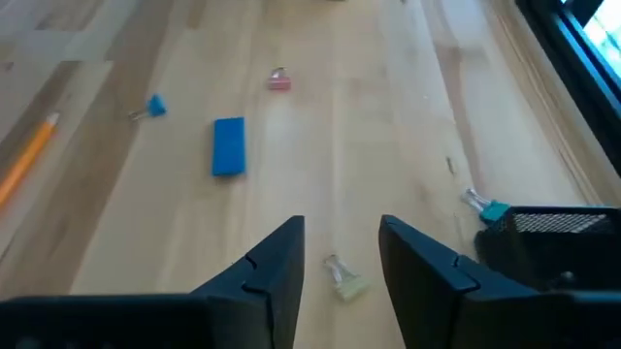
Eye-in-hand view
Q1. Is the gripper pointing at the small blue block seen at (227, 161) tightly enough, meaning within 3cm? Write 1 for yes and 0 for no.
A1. 0

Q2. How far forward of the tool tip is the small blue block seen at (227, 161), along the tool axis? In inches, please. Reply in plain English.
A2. Ignoring sideways offset, the small blue block seen at (227, 161) is ahead of the fingertips along the gripper's axis by 3.6in.

